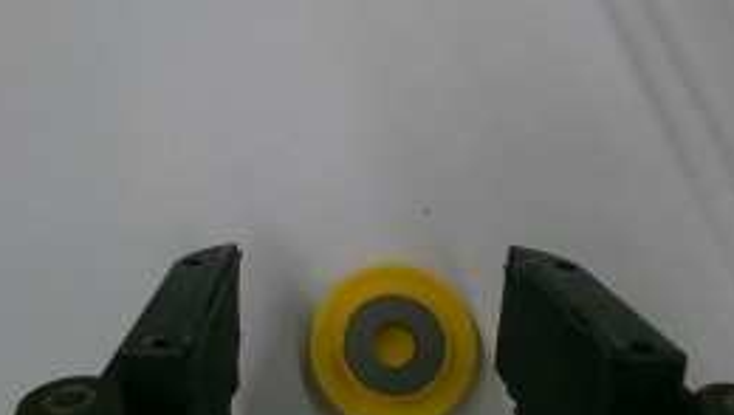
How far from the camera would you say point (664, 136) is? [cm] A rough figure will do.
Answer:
13 centimetres
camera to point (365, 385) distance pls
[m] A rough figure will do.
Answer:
0.11 metres
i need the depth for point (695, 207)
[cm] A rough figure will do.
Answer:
13 centimetres
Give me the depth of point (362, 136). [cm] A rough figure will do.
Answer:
13 centimetres
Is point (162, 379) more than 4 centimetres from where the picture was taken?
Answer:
yes
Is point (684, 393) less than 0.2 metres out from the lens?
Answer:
yes
